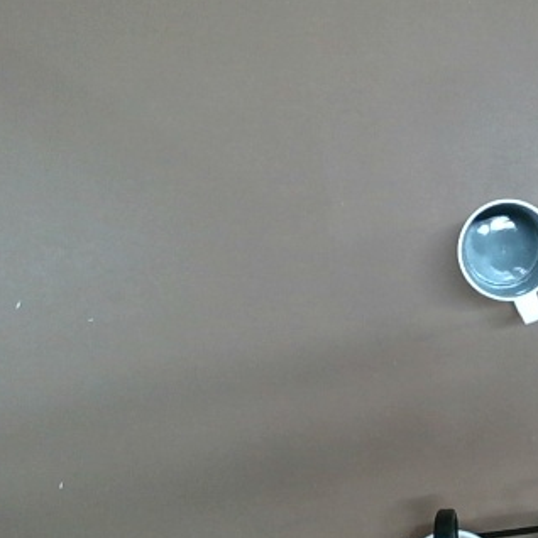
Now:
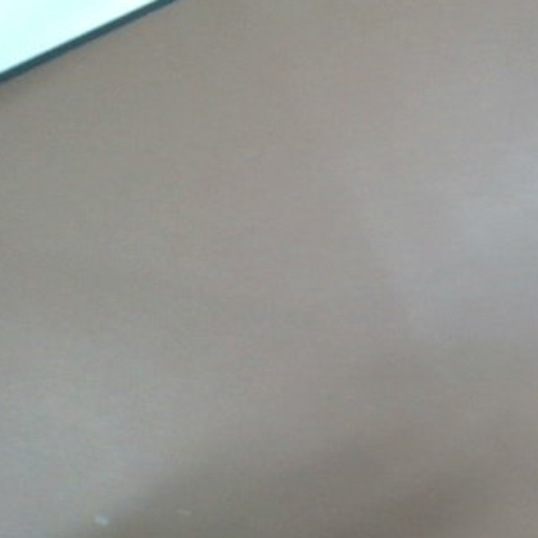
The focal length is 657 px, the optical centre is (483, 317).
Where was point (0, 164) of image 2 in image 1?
out of view
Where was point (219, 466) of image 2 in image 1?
[133, 290]
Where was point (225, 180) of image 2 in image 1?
[208, 42]
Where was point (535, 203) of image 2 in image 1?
[471, 149]
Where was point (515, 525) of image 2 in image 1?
[370, 421]
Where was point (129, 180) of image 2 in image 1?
[123, 15]
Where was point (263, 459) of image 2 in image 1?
[172, 296]
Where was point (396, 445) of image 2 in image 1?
[289, 321]
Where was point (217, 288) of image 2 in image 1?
[174, 136]
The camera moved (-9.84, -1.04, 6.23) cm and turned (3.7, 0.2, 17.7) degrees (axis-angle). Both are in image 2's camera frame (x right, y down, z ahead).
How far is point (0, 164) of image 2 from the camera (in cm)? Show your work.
Same point in image 1: out of view, so can't triangulate
Depth: about 54.0 cm
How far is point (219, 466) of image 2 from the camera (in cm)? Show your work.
Same point in image 1: (133, 290)
Lens distortion: small
With the camera's turn undone = (133, 290) rotated by (-3.7, -0.2, -17.7) degrees = (143, 441)
Shift in x = 143 - 219 = -76 px
Pixels from centre = 143 - 483 = -340 px
Depth = (focal length * move right - pixels from centre * move ahead) / shift = (657 * (-9.84) - (-340) * 6.23) / (-76) = (-6464.88 - (-2118.2)) / (-76) = -4346.68 / (-76) = 57.2 cm
